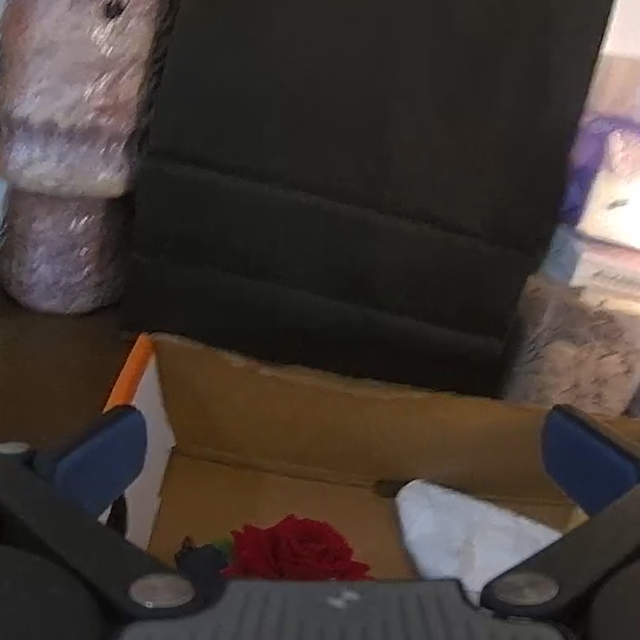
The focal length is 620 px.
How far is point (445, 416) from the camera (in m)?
0.315
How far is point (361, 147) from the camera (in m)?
0.368
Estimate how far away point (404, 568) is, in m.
0.280
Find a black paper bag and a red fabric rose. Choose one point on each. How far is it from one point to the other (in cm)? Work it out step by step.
Black paper bag: at (380, 64), depth ≈ 35.1 cm
Red fabric rose: at (297, 548), depth ≈ 20.3 cm
Gap across the image ≈ 21.9 cm
Depth gap = 35.1 - 20.3 = 14.8 cm
Distance = sqrt(gap across the image^2 + depth gap^2) = sqrt(21.9^2 + 14.8^2) = 26.4 cm
